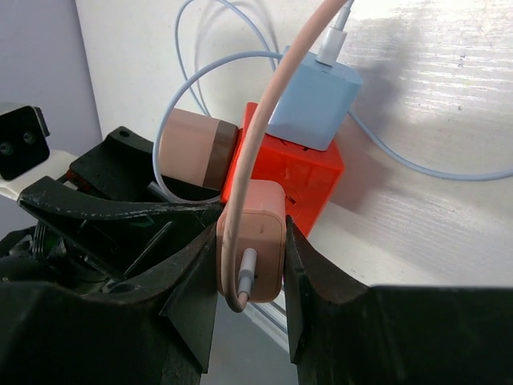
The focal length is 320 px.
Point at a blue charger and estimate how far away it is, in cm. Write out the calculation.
Position in the image: (317, 98)
Opposite edges: (294, 142), (336, 63)
Span in the image = sqrt((336 - 294)**2 + (142 - 63)**2) = 89 px
Actual span ~ 4.4 cm
Depth = focal length * actual span / span in the image = 320 * 4.4 / 89 = 15.8 cm
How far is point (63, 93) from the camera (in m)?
0.584
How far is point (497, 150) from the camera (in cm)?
14.6
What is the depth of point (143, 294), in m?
0.070
